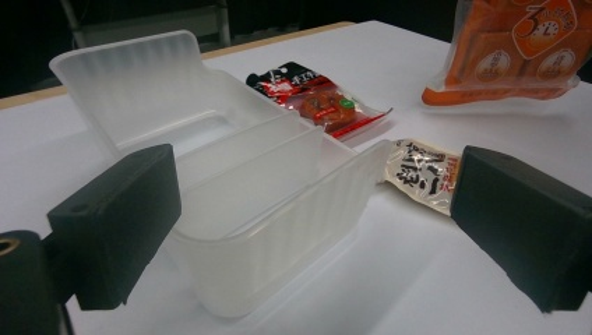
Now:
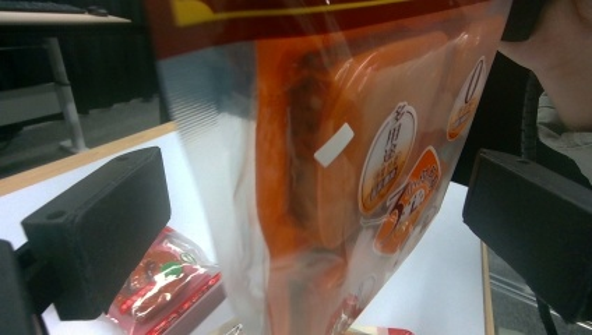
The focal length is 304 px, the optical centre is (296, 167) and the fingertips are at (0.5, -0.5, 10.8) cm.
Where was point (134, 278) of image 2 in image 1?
[323, 103]
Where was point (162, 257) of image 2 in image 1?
[338, 96]
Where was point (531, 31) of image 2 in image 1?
out of view
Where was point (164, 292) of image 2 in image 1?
[343, 114]
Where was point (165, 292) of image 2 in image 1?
[344, 114]
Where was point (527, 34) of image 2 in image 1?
out of view
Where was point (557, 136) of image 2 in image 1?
out of view
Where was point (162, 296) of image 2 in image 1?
[343, 116]
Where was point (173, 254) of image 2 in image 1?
[344, 97]
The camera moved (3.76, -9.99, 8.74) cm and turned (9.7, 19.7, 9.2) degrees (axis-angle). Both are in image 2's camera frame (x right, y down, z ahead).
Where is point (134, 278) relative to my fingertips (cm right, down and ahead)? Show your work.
Same point in image 1: (323, 103)
Lens distortion: small
With the camera's turn undone = (323, 103) rotated by (-9.7, -19.7, -9.2) degrees = (211, 159)
Disparity in y = 159 − 278 = -119 px
Pixels from centre = 159 − 167 = -8 px
Depth = (focal length × move down − pixels from centre × move ahead) / disparity = (304 × (-9.99) − (-8) × 8.74) / (-119) = (-3036.96 − (-69.92)) / (-119) = -2967.04 / (-119) = 24.9 cm
Right of the camera = (x − centre x) × depth / focal length = (134 − 296) × 24.9 / 304 = -13.3 cm
Down from the camera = (y − centre y) × depth / focal length = (278 − 167) × 24.9 / 304 = 9.1 cm
From the fingertips = (right, down, depth) − fingertips = (-13.3, 9.1, 24.9) − (0.5, -0.5, 10.8) = (-13.8, 9.6, 14.1) cm
Between the fingers? no
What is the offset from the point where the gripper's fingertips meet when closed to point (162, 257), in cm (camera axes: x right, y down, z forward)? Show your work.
Same point in image 1: (338, 96)
Lens distortion: small
With the camera's turn undone = (338, 96) rotated by (-9.7, -19.7, -9.2) degrees = (225, 151)
Disparity in y = 151 − 257 = -106 px
Pixels from centre = 151 − 167 = -16 px
Depth = (focal length × move down − pixels from centre × move ahead) / disparity = (304 × (-9.99) − (-16) × 8.74) / (-106) = (-3036.96 − (-139.84)) / (-106) = -2897.12 / (-106) = 27.3 cm
Right of the camera = (x − centre x) × depth / focal length = (162 − 296) × 27.3 / 304 = -12.0 cm
Down from the camera = (y − centre y) × depth / focal length = (257 − 167) × 27.3 / 304 = 8.1 cm
From the fingertips = (right, down, depth) − fingertips = (-12.0, 8.1, 27.3) − (0.5, -0.5, 10.8) = (-12.5, 8.6, 16.5) cm
Between the fingers? no
